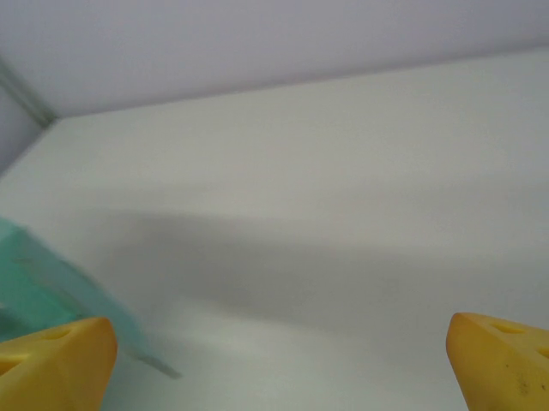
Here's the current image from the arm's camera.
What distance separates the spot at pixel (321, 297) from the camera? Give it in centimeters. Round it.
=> Approx. 32 cm.
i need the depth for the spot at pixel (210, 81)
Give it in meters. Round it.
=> Approx. 0.63 m.
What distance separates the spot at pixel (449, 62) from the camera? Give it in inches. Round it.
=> Approx. 20 in.
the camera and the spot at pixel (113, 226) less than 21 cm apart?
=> No.
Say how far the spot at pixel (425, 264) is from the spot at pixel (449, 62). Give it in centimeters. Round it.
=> Approx. 36 cm.
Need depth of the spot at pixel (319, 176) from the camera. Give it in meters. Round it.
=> Approx. 0.42 m.
